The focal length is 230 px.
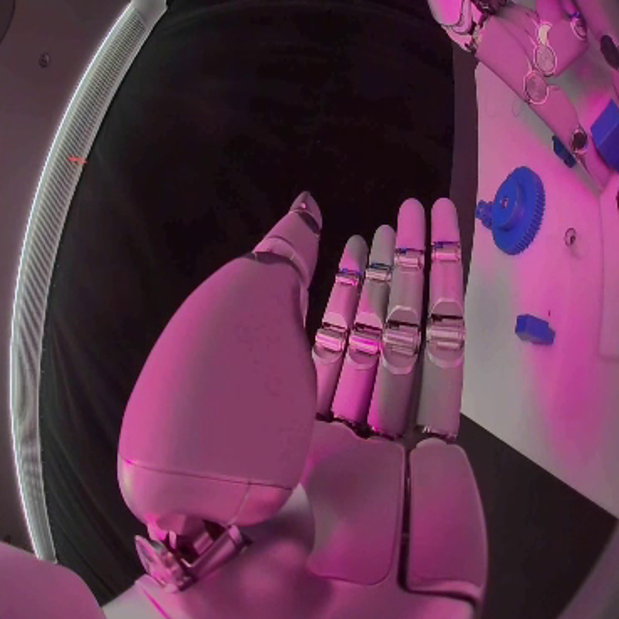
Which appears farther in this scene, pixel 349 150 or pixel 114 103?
pixel 114 103

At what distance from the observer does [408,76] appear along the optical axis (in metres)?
0.517

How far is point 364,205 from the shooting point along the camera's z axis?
1.732ft

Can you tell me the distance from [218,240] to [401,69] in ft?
2.299

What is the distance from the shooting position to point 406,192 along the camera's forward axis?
0.513 metres

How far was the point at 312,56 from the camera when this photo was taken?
56.2 centimetres

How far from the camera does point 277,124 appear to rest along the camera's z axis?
565 millimetres

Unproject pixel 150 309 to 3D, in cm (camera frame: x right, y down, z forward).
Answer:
(-47.3, 0.8, 57.7)

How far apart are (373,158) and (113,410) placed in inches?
40.12

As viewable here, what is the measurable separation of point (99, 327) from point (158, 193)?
447mm

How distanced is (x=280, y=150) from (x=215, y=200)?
8.52 inches

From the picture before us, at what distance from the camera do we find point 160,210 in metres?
0.597

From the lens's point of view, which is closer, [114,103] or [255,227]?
[255,227]

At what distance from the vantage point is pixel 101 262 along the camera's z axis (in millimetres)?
619

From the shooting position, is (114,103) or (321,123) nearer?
(321,123)

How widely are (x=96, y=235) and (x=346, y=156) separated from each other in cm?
95.9

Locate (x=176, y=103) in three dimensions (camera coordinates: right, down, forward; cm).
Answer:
(-49.4, -62.7, 62.5)

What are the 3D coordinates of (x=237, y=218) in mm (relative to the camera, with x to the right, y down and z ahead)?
(-190, -192, 565)

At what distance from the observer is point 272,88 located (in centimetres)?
57.3

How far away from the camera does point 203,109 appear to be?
1.979 feet

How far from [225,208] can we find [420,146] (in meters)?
0.548
